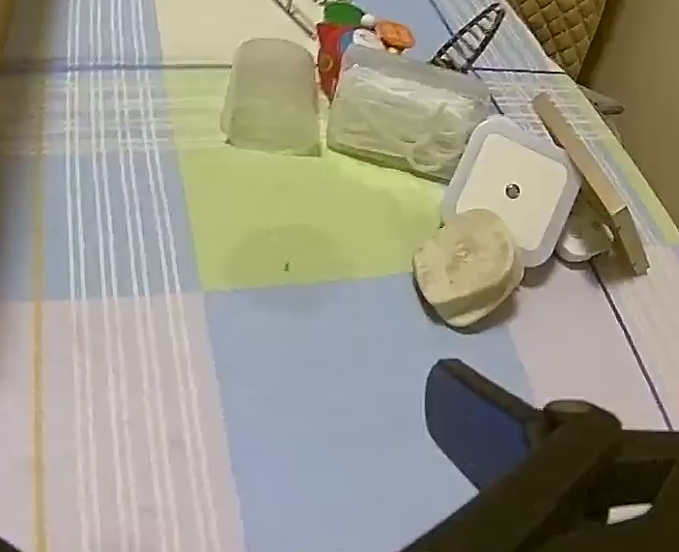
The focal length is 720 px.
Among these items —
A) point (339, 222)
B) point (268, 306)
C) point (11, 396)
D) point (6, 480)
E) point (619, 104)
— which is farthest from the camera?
point (619, 104)

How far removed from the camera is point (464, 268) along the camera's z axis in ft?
1.103

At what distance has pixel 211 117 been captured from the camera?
407mm

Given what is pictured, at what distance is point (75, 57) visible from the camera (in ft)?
1.358

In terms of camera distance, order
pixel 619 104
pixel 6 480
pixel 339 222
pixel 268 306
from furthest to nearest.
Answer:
1. pixel 619 104
2. pixel 339 222
3. pixel 268 306
4. pixel 6 480

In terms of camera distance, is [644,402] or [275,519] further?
[644,402]

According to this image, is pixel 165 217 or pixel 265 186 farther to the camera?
pixel 265 186

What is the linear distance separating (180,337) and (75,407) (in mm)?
57

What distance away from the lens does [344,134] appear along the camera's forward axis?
404mm

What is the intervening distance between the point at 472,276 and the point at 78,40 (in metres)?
0.290

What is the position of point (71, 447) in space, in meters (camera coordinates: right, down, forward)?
(-0.103, 0.070, 0.267)

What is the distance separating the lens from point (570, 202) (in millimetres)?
364

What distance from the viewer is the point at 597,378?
0.353 m

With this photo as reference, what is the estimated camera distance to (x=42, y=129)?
14.56 inches

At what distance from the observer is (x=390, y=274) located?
36.5 cm

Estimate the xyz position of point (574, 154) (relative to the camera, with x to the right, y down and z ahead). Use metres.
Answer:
(0.125, -0.060, 0.363)

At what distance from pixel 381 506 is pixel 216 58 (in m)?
0.298

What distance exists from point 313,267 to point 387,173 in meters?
0.088

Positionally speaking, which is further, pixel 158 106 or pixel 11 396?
pixel 158 106

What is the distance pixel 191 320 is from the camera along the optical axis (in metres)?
0.319

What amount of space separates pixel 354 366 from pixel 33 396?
141 mm

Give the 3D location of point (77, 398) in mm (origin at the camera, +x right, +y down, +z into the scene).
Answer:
(-106, 52, 281)

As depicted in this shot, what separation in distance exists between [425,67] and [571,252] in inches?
5.16
